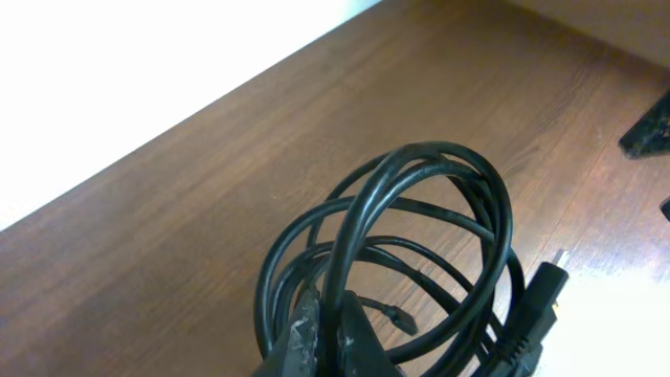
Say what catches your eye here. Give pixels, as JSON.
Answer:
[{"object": "cables", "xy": [429, 209]}]

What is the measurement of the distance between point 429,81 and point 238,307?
468mm

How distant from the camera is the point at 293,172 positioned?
465 mm

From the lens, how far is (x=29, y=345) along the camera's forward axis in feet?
1.095

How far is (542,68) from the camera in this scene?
621 millimetres

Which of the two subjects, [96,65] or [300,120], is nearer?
[96,65]

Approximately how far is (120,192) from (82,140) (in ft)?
0.245

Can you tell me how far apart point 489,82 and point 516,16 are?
25.0 centimetres

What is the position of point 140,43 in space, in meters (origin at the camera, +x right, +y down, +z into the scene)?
(-0.229, -0.172, 0.396)

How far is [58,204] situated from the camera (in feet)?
1.378

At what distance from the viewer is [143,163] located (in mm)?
461

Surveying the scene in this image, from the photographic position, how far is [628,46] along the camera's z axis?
2.177 ft

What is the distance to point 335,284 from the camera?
8.9cm

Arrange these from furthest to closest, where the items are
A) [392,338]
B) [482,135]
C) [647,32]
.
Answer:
[647,32]
[482,135]
[392,338]

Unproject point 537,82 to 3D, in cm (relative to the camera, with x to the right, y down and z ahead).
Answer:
(35.9, -19.1, 59.9)

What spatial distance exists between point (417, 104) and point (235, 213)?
333 mm

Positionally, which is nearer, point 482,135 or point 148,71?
point 148,71

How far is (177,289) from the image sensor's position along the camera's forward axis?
37.1 cm
